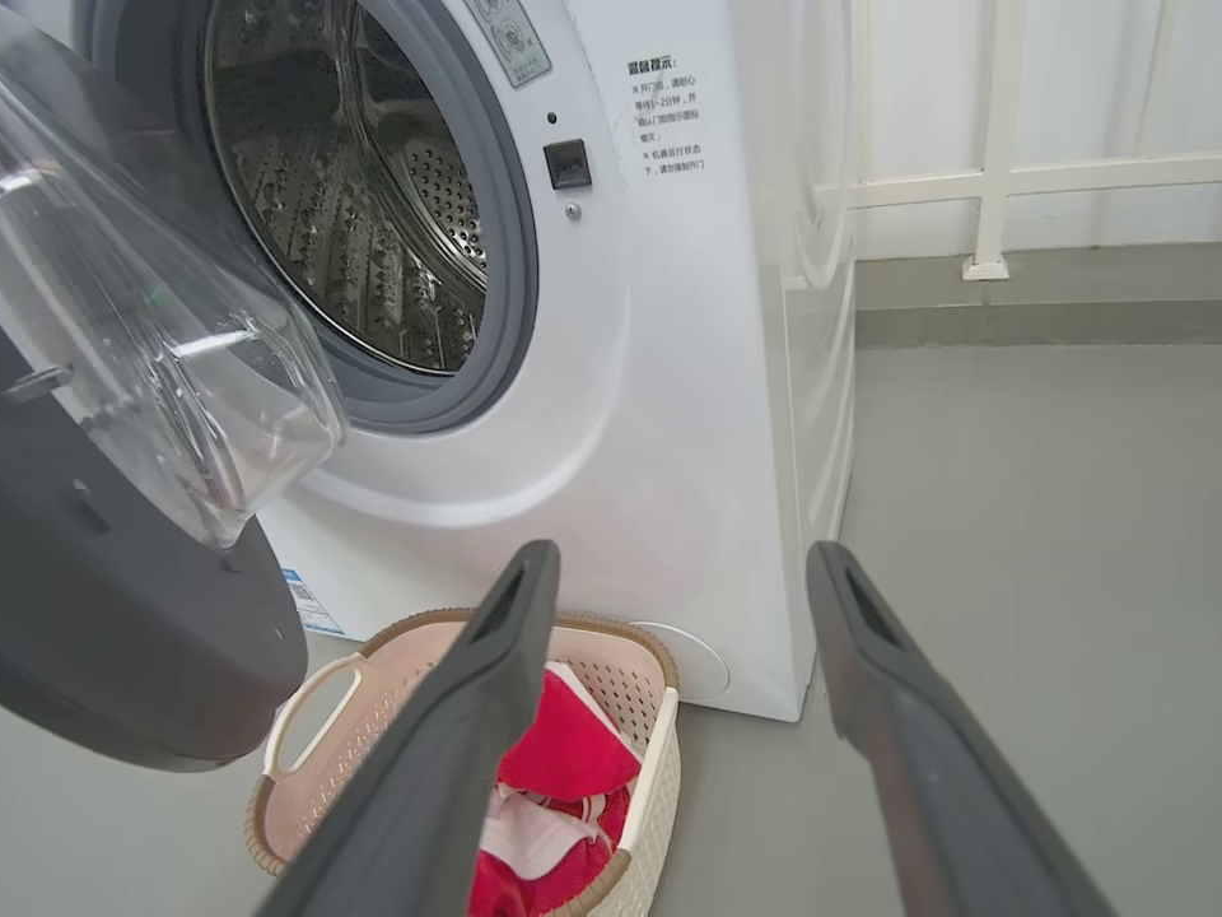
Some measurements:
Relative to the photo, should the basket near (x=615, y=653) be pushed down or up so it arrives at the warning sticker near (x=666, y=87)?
up
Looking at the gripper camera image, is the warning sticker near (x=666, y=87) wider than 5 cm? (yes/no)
no
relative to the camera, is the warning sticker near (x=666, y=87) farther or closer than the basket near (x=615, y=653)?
closer
